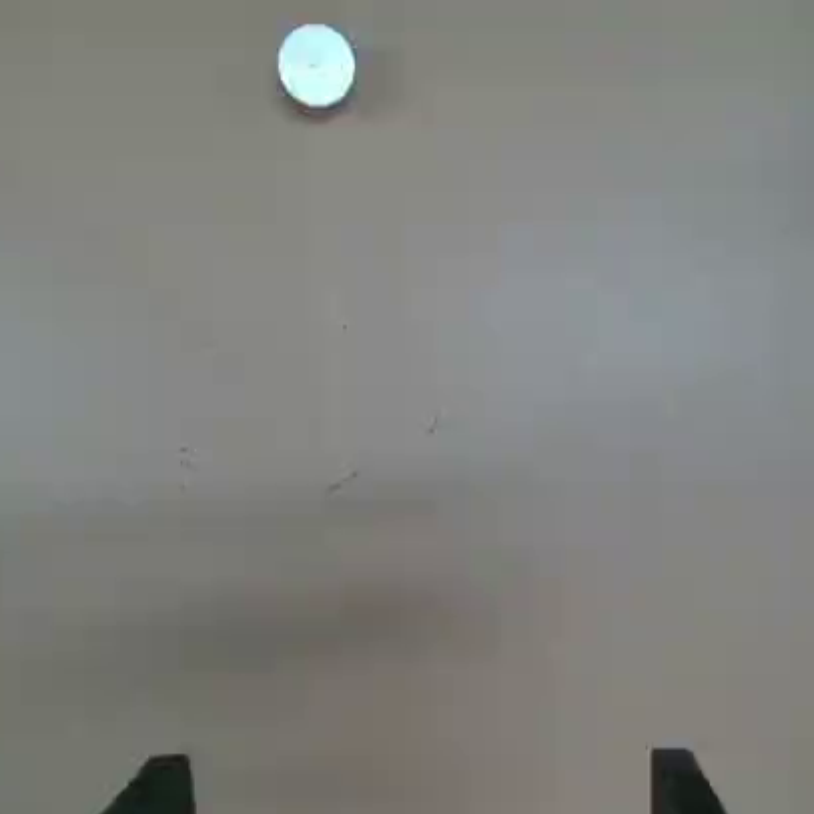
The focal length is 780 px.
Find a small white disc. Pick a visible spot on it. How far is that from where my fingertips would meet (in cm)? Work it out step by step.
Where the fingertips would meet: pixel (429, 756), depth ≈ 15.6 cm
Small white disc: pixel (315, 59), depth ≈ 52.3 cm
Ahead = object depth − fingertip depth = 52.3 − 15.6 = 36.7 cm
Right of the fingertips ≈ -9.7 cm
Down from the fingertips ≈ -34.3 cm
Total distance = √(ahead² + right² + down²) = √(36.7² + (-9.7)² + (-34.3)²) = 51.2 cm
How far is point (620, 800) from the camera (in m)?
0.620
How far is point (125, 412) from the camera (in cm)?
59.1
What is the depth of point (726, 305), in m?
0.574
